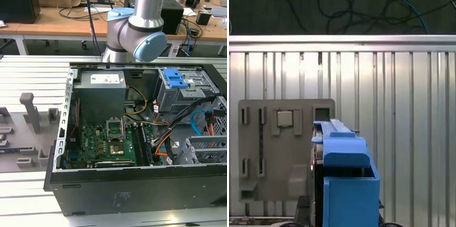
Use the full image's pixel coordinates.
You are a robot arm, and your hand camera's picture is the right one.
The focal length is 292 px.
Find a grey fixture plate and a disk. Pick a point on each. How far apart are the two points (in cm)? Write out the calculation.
Grey fixture plate: at (279, 146), depth ≈ 62.3 cm
Disk: at (348, 192), depth ≈ 10.9 cm
Difference across the image ≈ 11.6 cm
Depth difference = 62.3 - 10.9 = 51.4 cm
Straight-line distance = √(difference across the image² + depth difference²) = √(11.6² + 51.4²) = 52.7 cm
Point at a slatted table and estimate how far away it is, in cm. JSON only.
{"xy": [421, 123], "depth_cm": 63.6}
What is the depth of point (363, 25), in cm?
148.1
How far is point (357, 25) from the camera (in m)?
1.481
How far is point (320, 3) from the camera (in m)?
1.478
